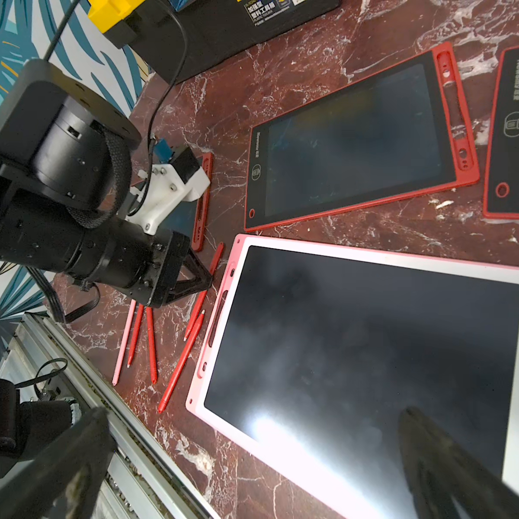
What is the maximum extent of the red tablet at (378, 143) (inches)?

About 8.8in.

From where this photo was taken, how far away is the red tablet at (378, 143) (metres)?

About 0.284m.

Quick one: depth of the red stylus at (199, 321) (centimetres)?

About 34.0cm.

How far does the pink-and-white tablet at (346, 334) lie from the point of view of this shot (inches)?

About 9.7in.

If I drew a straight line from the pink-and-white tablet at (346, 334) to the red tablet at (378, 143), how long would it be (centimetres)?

About 17.4cm.

